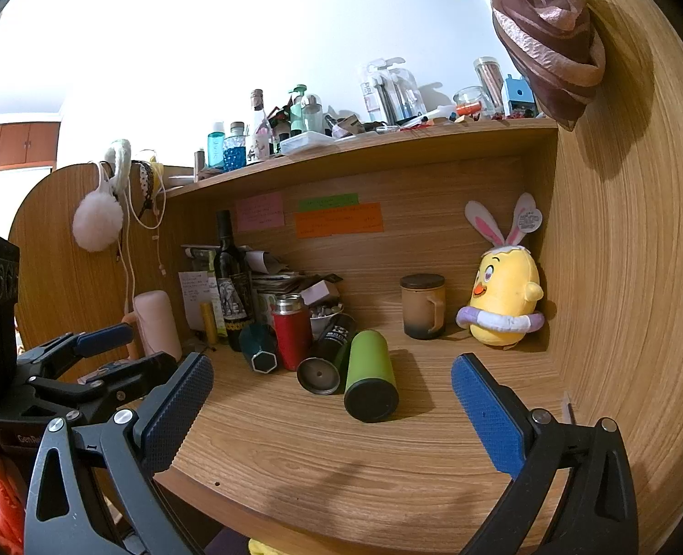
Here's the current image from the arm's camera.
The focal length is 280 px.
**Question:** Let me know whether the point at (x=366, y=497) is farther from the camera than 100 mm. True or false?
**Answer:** true

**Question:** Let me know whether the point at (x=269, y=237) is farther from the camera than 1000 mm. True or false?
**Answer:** false

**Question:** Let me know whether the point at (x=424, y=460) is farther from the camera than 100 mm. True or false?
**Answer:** true

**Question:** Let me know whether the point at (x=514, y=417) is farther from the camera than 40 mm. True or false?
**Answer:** true

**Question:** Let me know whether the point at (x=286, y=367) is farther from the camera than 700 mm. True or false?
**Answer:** false

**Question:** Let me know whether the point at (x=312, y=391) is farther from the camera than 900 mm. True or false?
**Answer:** false

